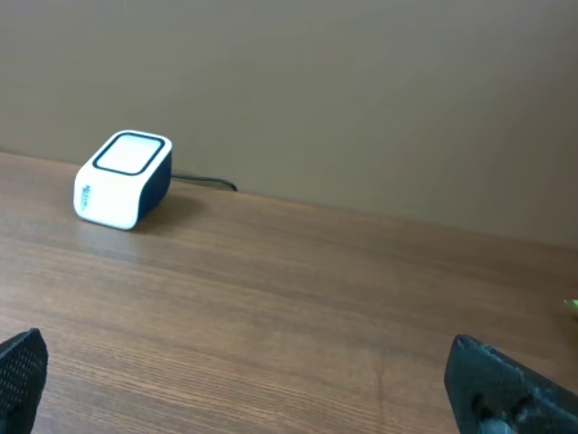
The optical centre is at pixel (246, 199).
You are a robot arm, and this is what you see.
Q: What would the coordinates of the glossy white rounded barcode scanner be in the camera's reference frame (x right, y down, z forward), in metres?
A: (-0.146, -0.024, 0.497)
